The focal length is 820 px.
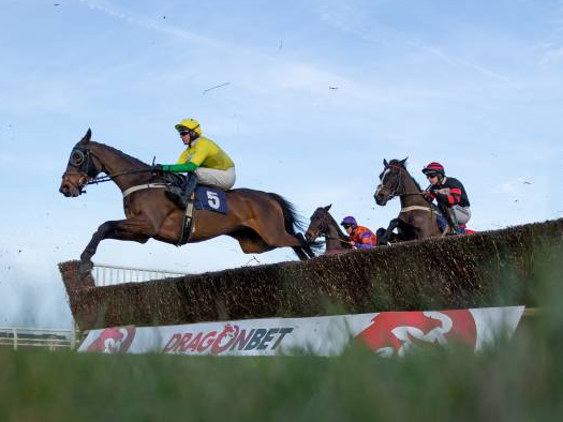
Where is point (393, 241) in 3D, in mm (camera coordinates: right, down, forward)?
(1715, 470, 12603)

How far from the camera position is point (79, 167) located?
11711mm

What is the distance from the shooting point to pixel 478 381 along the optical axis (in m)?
1.37

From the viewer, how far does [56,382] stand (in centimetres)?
177

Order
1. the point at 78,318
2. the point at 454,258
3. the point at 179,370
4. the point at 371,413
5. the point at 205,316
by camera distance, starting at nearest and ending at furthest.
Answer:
the point at 371,413 → the point at 179,370 → the point at 454,258 → the point at 205,316 → the point at 78,318

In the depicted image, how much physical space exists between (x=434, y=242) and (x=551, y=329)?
21.6 feet

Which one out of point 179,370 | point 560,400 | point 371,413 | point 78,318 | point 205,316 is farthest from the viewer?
point 78,318

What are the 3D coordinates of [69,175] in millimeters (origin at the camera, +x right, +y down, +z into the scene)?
(-2965, -501, 11557)

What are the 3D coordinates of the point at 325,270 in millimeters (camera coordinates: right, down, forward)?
(493, 667, 9200)

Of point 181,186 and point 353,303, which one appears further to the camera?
point 181,186

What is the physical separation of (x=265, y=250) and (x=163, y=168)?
2387 mm

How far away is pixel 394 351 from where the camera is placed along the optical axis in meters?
2.21

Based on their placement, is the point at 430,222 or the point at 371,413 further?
the point at 430,222

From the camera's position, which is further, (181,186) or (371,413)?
(181,186)

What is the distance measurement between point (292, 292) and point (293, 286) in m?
0.28

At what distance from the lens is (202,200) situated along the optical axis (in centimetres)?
1197

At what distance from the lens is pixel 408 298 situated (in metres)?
8.29

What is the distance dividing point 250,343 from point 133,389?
643 cm

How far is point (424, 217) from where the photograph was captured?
1210 cm

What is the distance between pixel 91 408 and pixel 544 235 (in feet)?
19.8

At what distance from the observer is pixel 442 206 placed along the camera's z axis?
40.4 ft

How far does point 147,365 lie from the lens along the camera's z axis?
2261mm

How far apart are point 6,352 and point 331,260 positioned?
688cm
